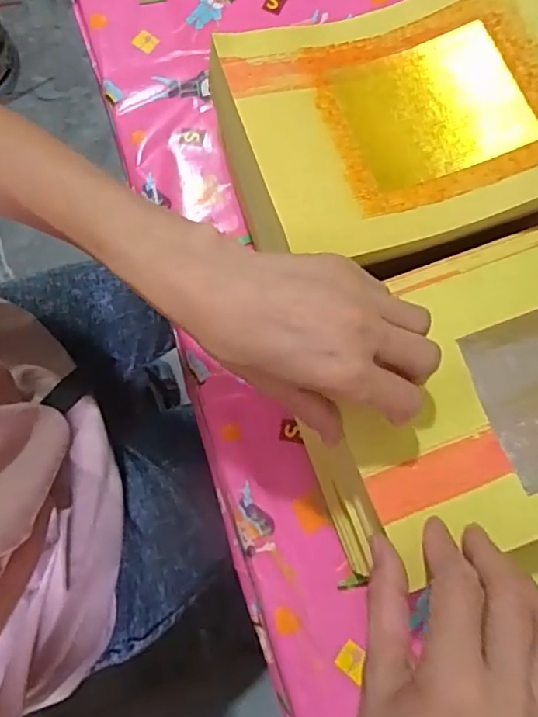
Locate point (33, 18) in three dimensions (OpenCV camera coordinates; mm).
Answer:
(-567, -817, 1221)

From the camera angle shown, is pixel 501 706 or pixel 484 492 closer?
pixel 501 706

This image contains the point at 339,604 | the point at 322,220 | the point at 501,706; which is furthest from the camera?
the point at 339,604

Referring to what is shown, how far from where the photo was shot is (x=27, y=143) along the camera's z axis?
29.2cm

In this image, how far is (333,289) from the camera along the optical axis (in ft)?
0.912

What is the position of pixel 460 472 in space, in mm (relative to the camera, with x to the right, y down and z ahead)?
(103, 55, 352)

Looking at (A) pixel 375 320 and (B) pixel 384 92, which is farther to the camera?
(B) pixel 384 92

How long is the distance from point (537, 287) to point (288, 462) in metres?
0.207

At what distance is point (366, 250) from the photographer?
32.8cm

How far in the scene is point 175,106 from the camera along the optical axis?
1.534 ft

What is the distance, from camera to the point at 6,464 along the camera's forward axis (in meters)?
0.335

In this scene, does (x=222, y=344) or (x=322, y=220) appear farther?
(x=322, y=220)

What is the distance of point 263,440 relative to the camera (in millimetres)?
448

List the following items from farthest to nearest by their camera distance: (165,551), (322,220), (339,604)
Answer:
(165,551)
(339,604)
(322,220)

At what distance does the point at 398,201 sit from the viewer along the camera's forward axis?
0.340 meters

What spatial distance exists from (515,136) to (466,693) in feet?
0.916

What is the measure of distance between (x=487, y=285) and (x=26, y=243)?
1084mm

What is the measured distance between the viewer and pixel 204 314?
278 millimetres

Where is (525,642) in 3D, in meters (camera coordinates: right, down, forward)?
(0.106, 0.112, 0.292)

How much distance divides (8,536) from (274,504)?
7.55 inches

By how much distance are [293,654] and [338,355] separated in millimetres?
251

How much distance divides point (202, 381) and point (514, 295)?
0.221 meters

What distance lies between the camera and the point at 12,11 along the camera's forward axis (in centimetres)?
121.4
